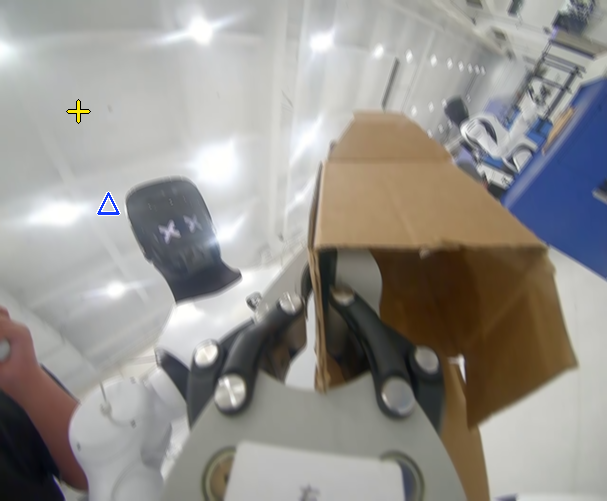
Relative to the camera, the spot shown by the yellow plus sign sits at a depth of 2.54 m.
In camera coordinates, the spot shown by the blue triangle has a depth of 3.17 m.
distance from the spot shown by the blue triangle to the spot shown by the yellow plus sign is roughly 1.22 m
